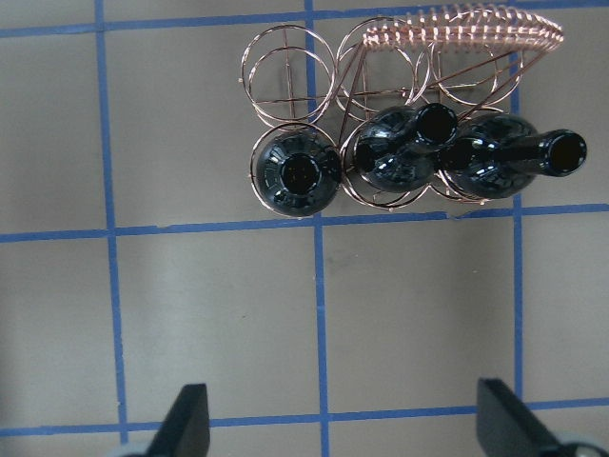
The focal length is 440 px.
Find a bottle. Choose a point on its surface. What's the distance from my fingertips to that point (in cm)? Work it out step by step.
Where the fingertips would meet: pixel (339, 391), depth ~ 16.0 cm
Bottle: pixel (398, 143), depth ~ 32.0 cm
Forward = object depth - fingertip depth = 32.0 - 16.0 = 16.0 cm
Right of the fingertips ~ 5.3 cm
Down from the fingertips ~ -12.0 cm
Straight-line distance = sqrt(forward**2 + right**2 + down**2) = sqrt(16.0**2 + 5.3**2 + (-12.0)**2) = 20.7 cm
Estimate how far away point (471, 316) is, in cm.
52.9
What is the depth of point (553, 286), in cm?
52.8
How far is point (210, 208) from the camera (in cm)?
51.8
